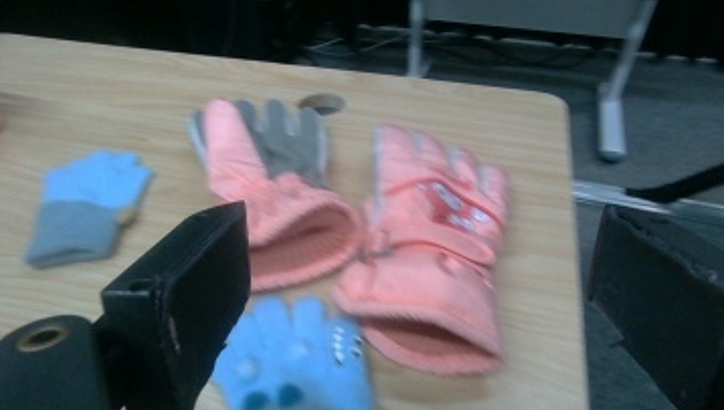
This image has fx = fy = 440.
Depth of pixel (136, 372) from the viewer, in meters?
0.065 m
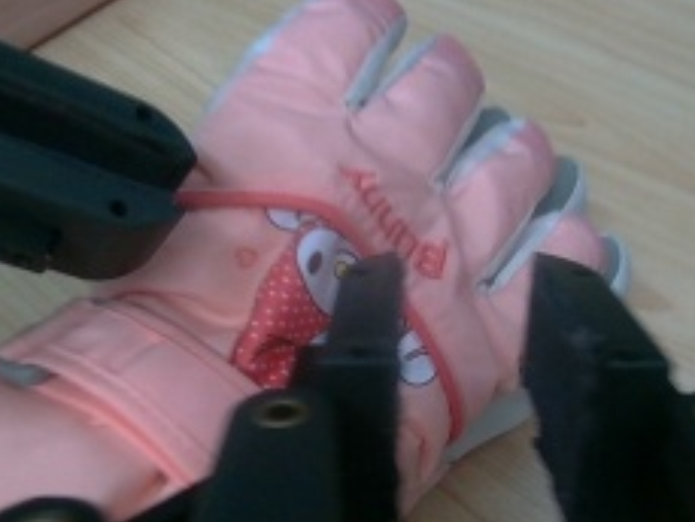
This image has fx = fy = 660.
Depth of pixel (371, 68) from the viewer, in meters?
0.170 m
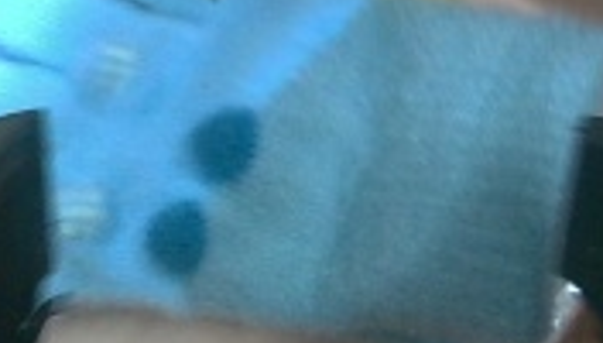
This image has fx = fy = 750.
Depth of pixel (423, 156) from the viewer, in meters?
0.128 m
